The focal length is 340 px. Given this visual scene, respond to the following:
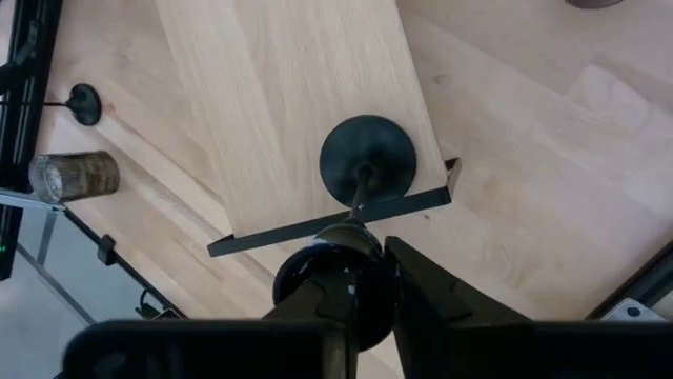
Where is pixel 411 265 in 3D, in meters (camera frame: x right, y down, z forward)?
(0.017, 0.018, 0.080)

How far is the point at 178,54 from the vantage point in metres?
0.301

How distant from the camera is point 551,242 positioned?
0.351m

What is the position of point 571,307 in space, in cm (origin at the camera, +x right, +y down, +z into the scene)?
(24.7, 12.3, 35.6)

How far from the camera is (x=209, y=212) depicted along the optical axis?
51.3cm

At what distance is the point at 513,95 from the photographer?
33.9cm

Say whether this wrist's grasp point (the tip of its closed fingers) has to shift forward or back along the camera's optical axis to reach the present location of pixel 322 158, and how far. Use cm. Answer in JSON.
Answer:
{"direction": "forward", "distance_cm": 14.9}

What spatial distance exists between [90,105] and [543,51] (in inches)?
25.79

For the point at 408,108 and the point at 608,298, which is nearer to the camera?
the point at 408,108

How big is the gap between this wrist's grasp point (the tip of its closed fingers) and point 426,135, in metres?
0.149

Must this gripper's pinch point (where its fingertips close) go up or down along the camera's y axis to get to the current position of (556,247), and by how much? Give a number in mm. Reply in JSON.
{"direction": "down", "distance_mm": 40}

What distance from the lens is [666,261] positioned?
31.1 centimetres

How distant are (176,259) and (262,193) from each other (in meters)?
0.353

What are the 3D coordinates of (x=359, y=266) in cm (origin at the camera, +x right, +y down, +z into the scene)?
(0.5, 1.9, 8.4)

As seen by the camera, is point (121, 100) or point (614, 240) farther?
point (121, 100)

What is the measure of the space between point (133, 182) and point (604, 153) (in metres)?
0.646

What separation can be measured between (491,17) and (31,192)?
84.0 centimetres

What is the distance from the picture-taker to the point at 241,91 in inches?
11.19

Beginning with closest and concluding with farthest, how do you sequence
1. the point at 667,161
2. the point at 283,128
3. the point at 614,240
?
the point at 283,128, the point at 667,161, the point at 614,240

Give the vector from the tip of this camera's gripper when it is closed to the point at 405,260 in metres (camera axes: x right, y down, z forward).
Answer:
(0.006, -0.001, -0.025)

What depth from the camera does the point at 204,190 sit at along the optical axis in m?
0.509

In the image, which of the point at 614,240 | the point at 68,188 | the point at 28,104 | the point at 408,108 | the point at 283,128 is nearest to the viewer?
the point at 408,108

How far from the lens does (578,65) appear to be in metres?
0.315

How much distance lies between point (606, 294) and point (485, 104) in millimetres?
229

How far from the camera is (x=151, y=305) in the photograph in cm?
59.4

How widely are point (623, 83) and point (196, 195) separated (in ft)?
1.748

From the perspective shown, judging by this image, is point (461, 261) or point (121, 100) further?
point (121, 100)
